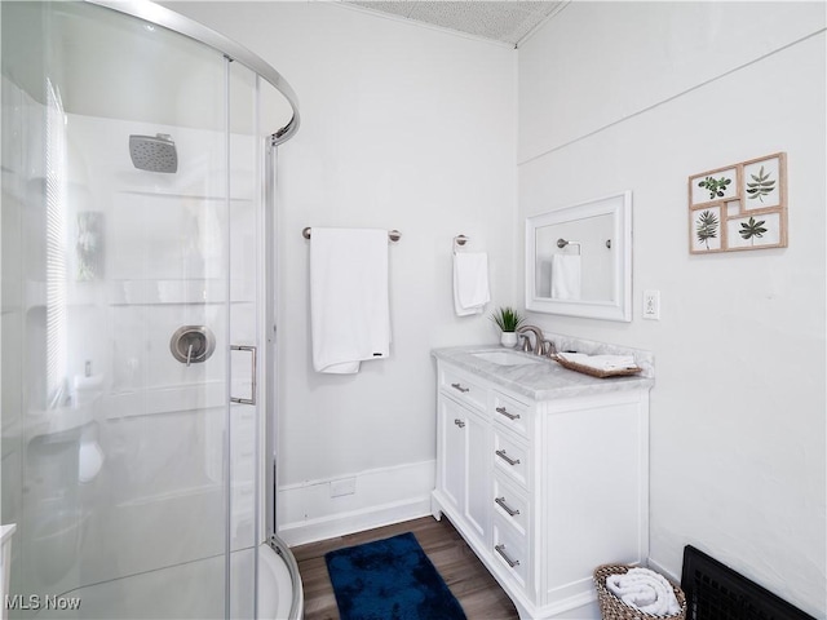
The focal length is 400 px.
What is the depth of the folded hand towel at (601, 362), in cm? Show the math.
Edge pixels: (559, 359), (635, 362)
Real size ≈ 30.1 cm
Size in the image = √((635 - 559)² + (362 - 359)²) = 76 px
Depth = focal length × real size / size in the image = 400 × 30.1 / 76 = 158.4 cm
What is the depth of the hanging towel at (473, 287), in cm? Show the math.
Edge pixels: (466, 251), (470, 315)
Real size ≈ 35.0 cm
Size in the image = √((470 - 466)² + (315 - 251)²) = 64 px
Depth = focal length × real size / size in the image = 400 × 35.0 / 64 = 218.8 cm
